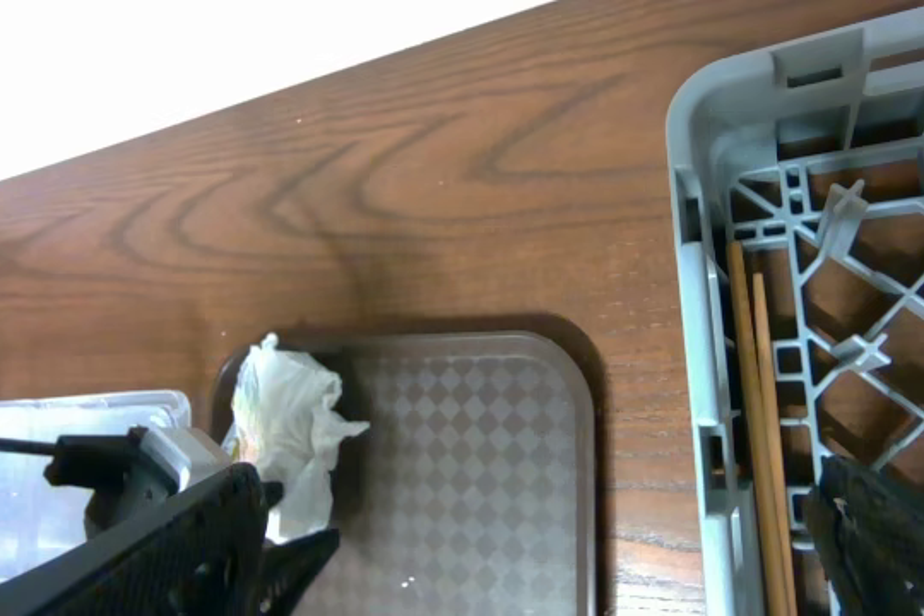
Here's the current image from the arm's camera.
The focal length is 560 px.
you're the gripper. is the wooden stick near (767, 382) less than 13 inches from your fingertips? Write 1 for yes and 0 for no. 1
